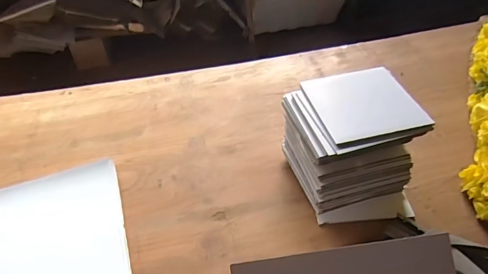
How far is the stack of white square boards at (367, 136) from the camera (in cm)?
65.3
